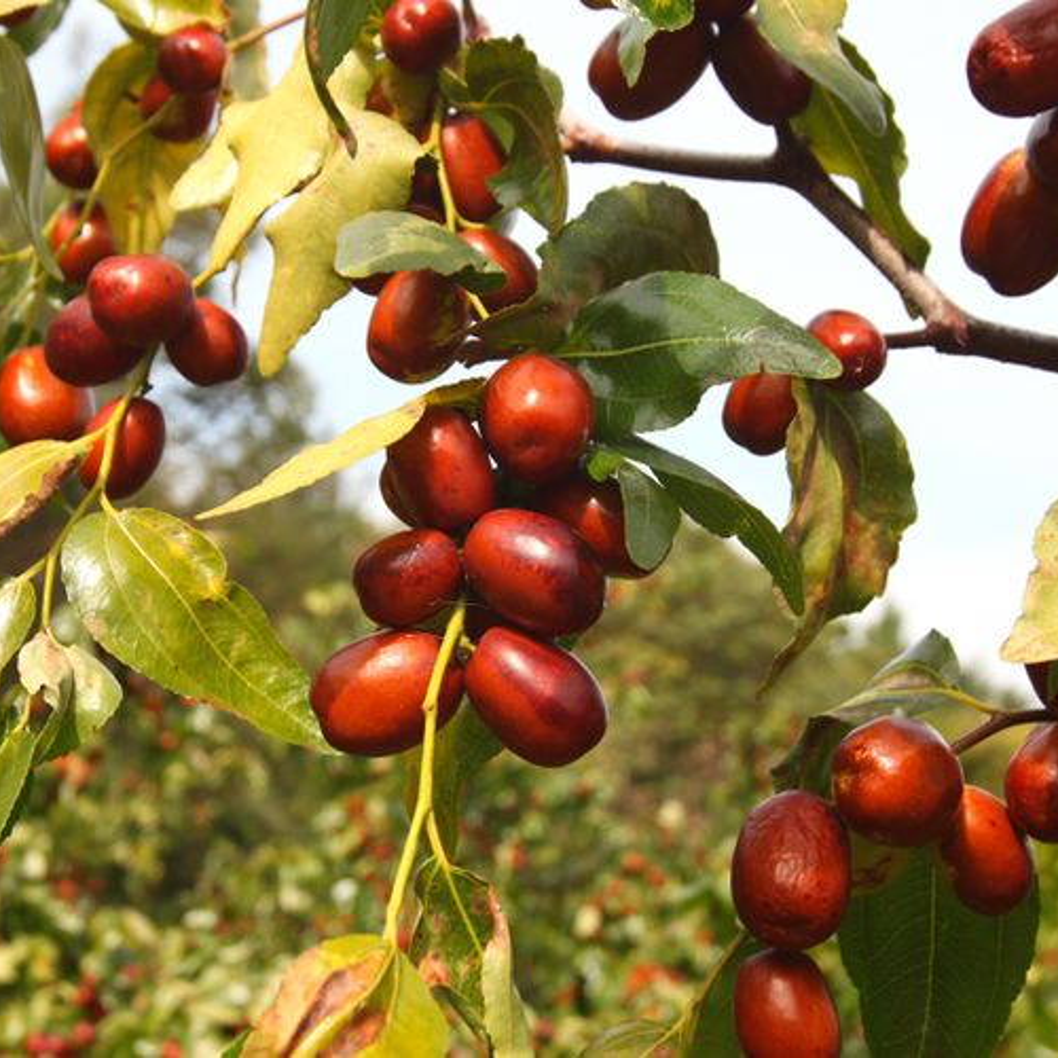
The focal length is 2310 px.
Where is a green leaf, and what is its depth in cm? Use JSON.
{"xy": [680, 348], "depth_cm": 38.1}
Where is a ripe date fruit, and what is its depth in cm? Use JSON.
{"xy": [792, 870], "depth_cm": 38.1}
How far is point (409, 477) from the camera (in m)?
0.370
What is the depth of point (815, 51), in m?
0.397
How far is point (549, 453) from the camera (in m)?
0.369
